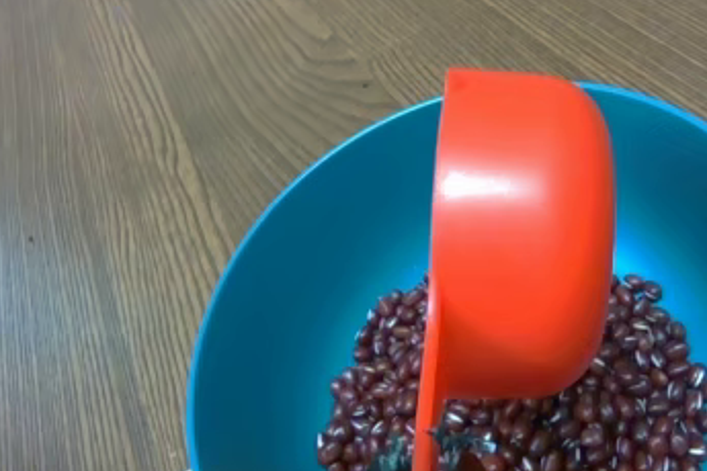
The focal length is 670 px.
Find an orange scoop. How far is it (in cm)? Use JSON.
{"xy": [523, 152], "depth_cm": 10.4}
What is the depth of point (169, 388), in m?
0.318
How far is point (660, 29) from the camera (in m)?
0.365
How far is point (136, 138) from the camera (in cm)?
45.2
